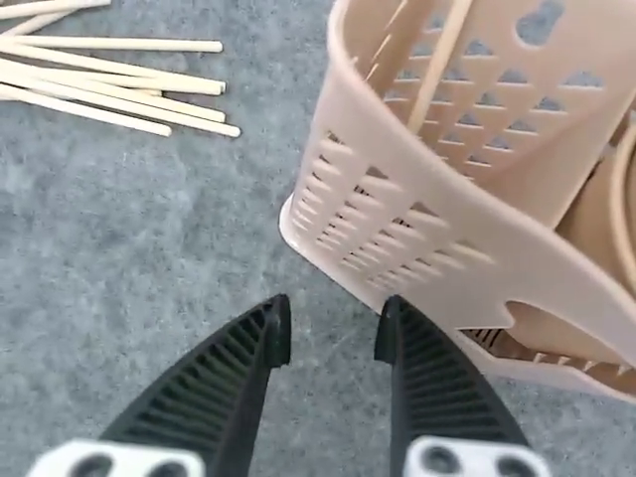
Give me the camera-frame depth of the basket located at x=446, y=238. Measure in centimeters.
approx. 12.1 centimeters
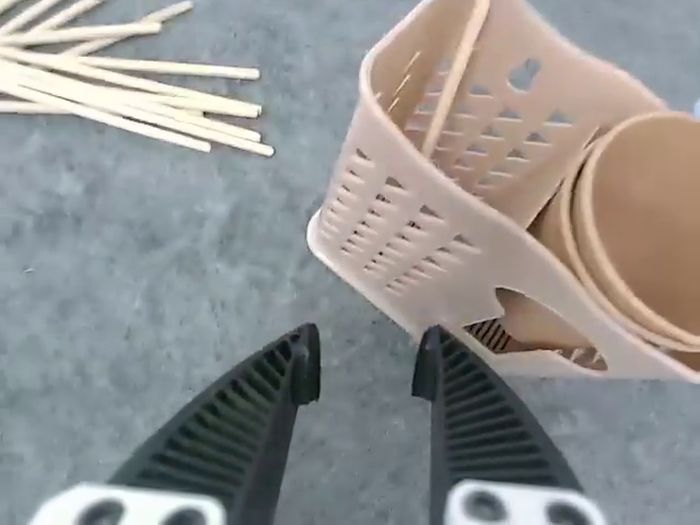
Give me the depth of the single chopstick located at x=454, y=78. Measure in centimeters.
approx. 19.3 centimeters
